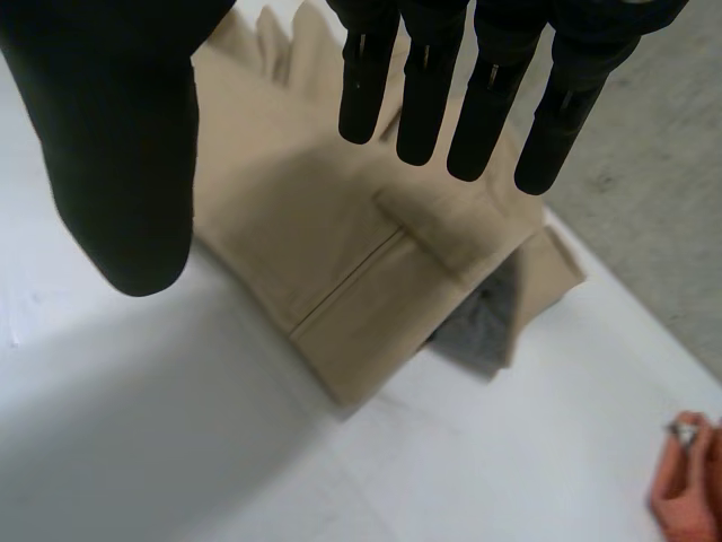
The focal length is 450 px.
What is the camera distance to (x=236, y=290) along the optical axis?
8.11 inches

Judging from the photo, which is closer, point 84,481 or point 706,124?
point 84,481

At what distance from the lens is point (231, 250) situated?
0.204m

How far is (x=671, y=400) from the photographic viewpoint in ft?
1.365

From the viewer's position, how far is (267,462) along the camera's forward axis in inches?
6.38

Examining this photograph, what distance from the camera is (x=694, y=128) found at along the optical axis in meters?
0.512

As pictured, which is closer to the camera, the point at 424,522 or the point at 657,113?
the point at 424,522

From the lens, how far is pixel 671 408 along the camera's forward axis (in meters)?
0.402

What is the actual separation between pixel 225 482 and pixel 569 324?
0.338 metres

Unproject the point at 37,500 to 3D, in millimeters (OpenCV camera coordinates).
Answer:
(-88, 64, 121)

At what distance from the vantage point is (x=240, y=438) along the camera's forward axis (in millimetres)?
163

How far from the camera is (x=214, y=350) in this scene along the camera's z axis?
0.590 ft

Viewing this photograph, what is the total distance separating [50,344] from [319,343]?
0.097 m

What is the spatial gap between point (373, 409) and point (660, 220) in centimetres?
52.3

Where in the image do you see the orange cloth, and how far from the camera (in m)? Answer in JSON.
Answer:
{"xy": [688, 487], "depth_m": 0.277}

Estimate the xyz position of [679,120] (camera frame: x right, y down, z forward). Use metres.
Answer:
(0.380, -0.173, 0.518)

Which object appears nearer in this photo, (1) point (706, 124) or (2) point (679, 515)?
(2) point (679, 515)

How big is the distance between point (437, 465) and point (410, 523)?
1.31 inches
